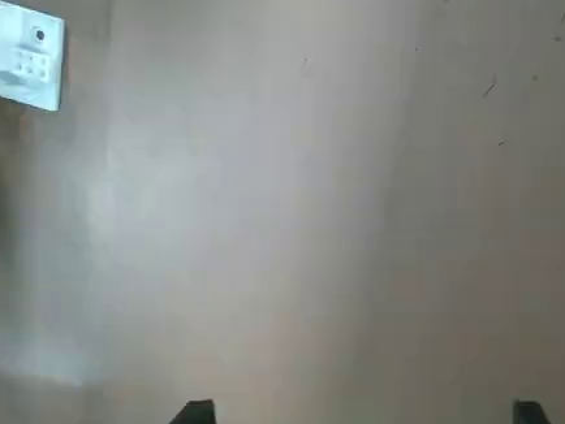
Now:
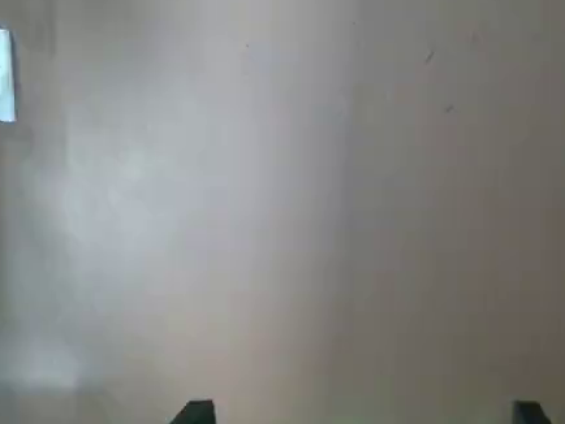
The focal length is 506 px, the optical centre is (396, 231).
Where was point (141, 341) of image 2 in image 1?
[157, 344]
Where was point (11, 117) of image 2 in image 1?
[54, 106]
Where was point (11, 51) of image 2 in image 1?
[63, 40]
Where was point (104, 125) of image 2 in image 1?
[149, 123]
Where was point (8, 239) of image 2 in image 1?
[33, 229]
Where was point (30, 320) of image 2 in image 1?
[44, 312]
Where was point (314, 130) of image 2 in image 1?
[362, 151]
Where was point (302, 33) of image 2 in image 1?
[363, 53]
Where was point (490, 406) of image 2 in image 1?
out of view
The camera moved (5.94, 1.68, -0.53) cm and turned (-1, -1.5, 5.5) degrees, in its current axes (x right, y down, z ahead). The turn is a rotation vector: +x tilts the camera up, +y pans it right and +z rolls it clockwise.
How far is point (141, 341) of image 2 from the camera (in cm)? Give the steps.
Same point in image 1: (157, 344)
Lens distortion: small
With the camera's turn undone = (157, 344) rotated by (1, 1.5, -5.5) degrees = (185, 355)
Parallax in x = 185 - 141 = 44 px
Pixels from centre = 185 - 396 = -211 px
Depth = (focal length · move right - pixels from centre · move ahead) / parallax = (506 · 5.94 - (-211) · (-0.53)) / 44 = (3005.64 - 111.83) / 44 = 2893.81 / 44 = 65.8 cm
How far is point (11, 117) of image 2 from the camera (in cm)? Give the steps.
Same point in image 1: (54, 106)
Lens distortion: small
With the camera's turn undone = (54, 106) rotated by (1, 1.5, -5.5) degrees = (61, 131)
Parallax in x = 61 - 11 = 50 px
Pixels from centre = 61 - 396 = -335 px
Depth = (focal length · move right - pixels from centre · move ahead) / parallax = (506 · 5.94 - (-335) · (-0.53)) / 50 = (3005.64 - 177.55) / 50 = 2828.09 / 50 = 56.6 cm
